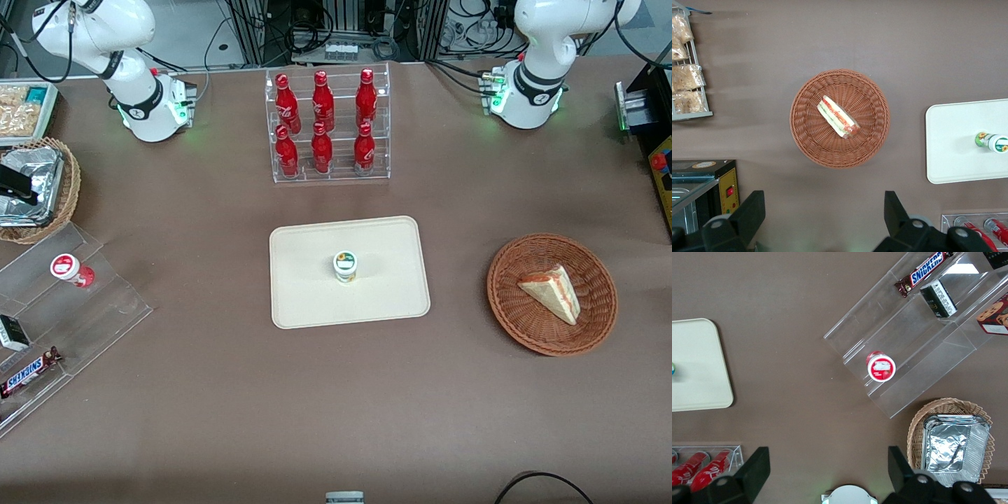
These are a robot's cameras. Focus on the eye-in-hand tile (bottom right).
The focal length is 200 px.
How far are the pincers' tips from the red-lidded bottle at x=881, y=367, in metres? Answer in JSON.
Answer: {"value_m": 0.273}
